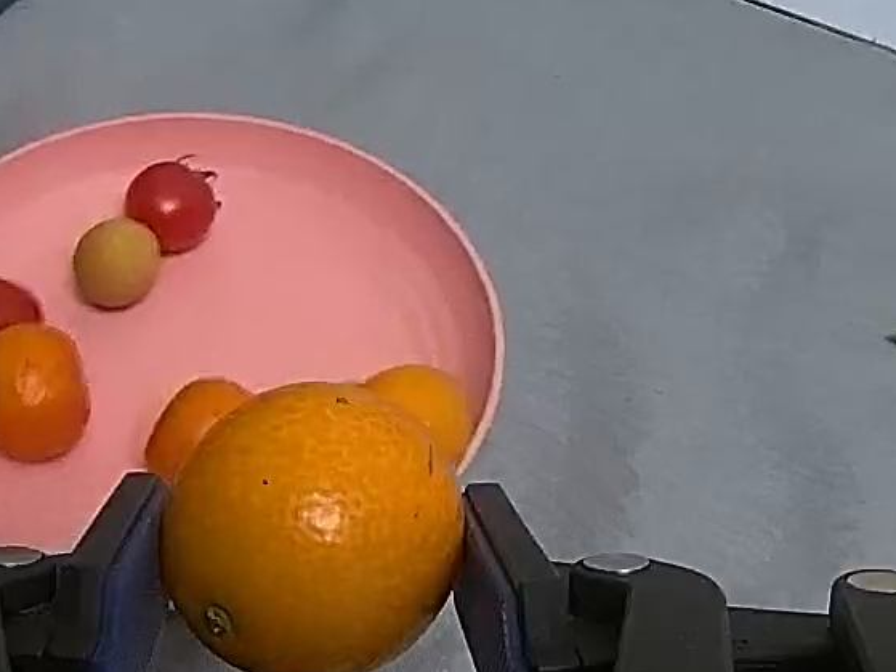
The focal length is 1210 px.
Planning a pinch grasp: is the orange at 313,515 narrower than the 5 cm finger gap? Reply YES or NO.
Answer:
YES.
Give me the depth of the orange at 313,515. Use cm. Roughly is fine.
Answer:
About 12 cm.
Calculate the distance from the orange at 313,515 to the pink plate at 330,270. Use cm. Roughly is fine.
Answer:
About 28 cm.
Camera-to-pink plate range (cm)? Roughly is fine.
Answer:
About 41 cm.
